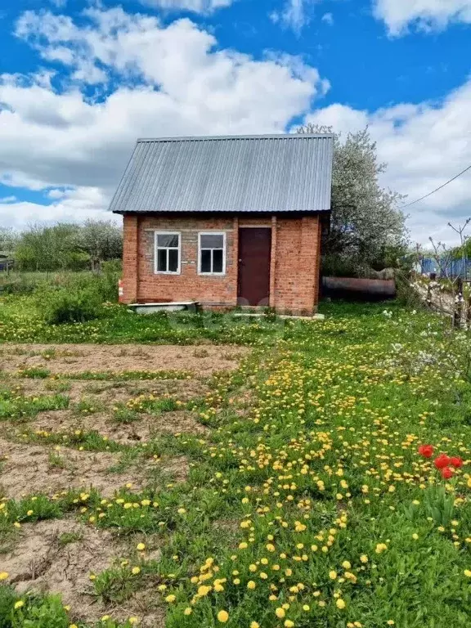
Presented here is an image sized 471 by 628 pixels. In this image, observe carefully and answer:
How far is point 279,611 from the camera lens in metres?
2.35

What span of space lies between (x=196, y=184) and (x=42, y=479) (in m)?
12.4

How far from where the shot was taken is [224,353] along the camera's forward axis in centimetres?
893

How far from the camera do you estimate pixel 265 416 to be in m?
5.32

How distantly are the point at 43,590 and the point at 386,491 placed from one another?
101 inches

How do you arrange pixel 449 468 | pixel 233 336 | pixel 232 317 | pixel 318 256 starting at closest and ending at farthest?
pixel 449 468
pixel 233 336
pixel 232 317
pixel 318 256

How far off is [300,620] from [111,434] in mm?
3043

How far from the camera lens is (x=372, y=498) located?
354 centimetres

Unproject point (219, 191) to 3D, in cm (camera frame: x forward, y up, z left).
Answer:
(1459, 392, 51)

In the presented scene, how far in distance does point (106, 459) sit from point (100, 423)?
3.10 ft

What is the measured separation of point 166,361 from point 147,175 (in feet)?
30.4

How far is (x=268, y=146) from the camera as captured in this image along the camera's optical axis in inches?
618

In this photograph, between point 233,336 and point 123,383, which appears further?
point 233,336

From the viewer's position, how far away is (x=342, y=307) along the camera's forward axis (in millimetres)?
15984

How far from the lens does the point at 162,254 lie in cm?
1499

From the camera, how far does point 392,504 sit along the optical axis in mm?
3461

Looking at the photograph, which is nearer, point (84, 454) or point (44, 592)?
point (44, 592)

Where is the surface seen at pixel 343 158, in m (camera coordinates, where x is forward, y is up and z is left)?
(22.52, 7.71, -5.36)

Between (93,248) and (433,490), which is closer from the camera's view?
(433,490)

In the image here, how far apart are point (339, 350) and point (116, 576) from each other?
6859mm

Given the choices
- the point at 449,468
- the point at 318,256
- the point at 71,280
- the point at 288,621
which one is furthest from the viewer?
the point at 71,280

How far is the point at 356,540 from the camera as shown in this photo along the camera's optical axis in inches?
118

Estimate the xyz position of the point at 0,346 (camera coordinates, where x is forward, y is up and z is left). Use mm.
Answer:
(9453, -671, 4886)
